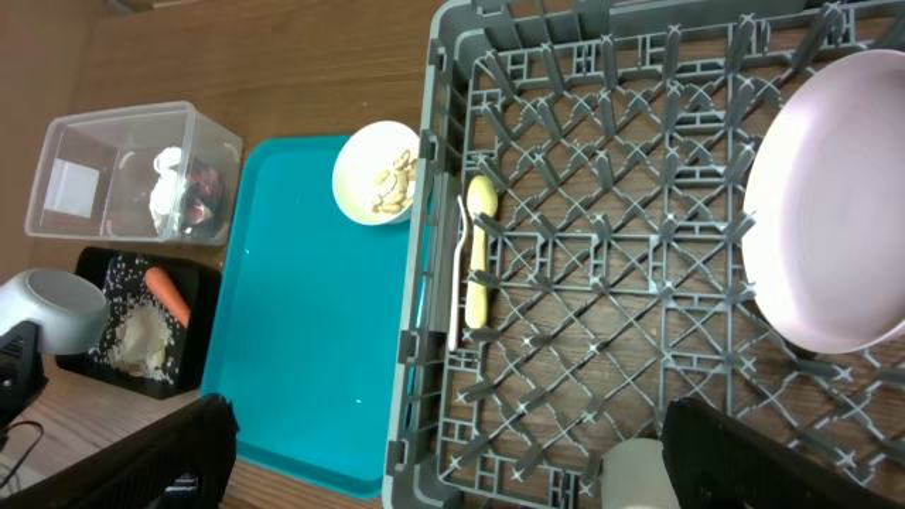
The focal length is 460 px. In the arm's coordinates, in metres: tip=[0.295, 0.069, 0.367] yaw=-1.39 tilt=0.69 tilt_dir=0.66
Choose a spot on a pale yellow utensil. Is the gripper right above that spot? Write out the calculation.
Pale yellow utensil: at (482, 200)
Going straight down, the gripper lands at: (588, 353)
Offset right in the image ≈ -0.095 m
Offset up in the image ≈ 0.152 m
Image right, in the arm's axes = (cos(yaw), sin(yaw)) = (cos(-1.39), sin(-1.39)) = (0.180, -0.984)
Image up, in the arm's axes = (-sin(yaw), cos(yaw)) = (0.984, 0.180)
Move = offset right × image right + offset up × image up = -0.095 × (0.180, -0.984) + 0.152 × (0.984, 0.180) = (0.132, 0.121) m
Goal = tip + move = (0.295, 0.069) + (0.132, 0.121) = (0.427, 0.190) m
Distance to move = √(0.132² + 0.121²) = 0.179 m
Lined up (within 0.02 m)? 0.179 ≥ 0.02, so no
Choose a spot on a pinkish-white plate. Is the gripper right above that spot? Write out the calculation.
Pinkish-white plate: at (825, 195)
Going straight down, the gripper lands at: (588, 353)
Offset right in the image ≈ 0.165 m
Offset up in the image ≈ 0.111 m
Image right, in the arm's axes = (cos(yaw), sin(yaw)) = (cos(-1.39), sin(-1.39)) = (0.180, -0.984)
Image up, in the arm's axes = (-sin(yaw), cos(yaw)) = (0.984, 0.180)
Move = offset right × image right + offset up × image up = 0.165 × (0.180, -0.984) + 0.111 × (0.984, 0.180) = (0.139, -0.142) m
Goal = tip + move = (0.295, 0.069) + (0.139, -0.142) = (0.434, -0.073) m
Distance to move = √(0.139² + (-0.142)²) = 0.199 m
Lined up (within 0.02 m)? 0.199 ≥ 0.02, so no
